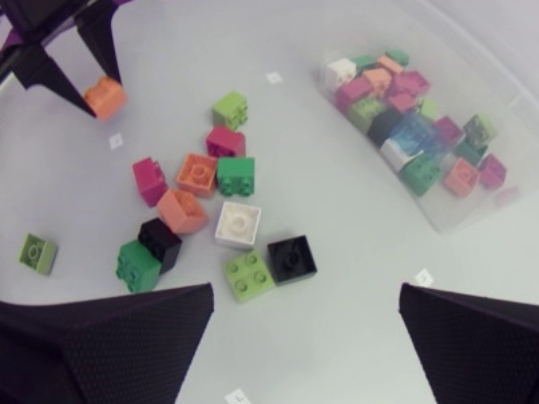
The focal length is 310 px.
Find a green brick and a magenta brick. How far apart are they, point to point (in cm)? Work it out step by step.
Green brick: pixel (246, 270), depth ≈ 22.6 cm
Magenta brick: pixel (151, 183), depth ≈ 23.0 cm
Gap across the image ≈ 10.9 cm
Depth gap = 23.0 - 22.6 = 0.4 cm
Straight-line distance = sqrt(gap across the image^2 + depth gap^2) = sqrt(10.9^2 + 0.4^2) = 10.9 cm
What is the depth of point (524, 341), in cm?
4.2
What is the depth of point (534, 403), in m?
0.035
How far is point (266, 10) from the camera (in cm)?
41.3
